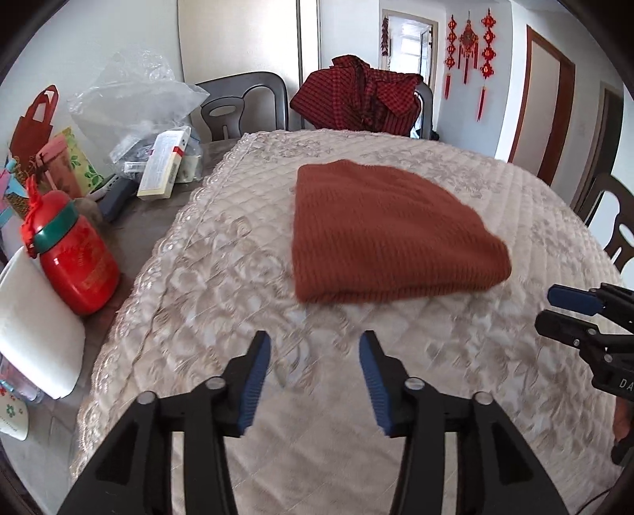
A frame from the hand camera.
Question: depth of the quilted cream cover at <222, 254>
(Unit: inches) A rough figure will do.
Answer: 9 inches

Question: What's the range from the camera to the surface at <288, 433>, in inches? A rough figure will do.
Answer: 5 inches

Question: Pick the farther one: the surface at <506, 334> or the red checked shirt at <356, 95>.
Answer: The red checked shirt at <356, 95>

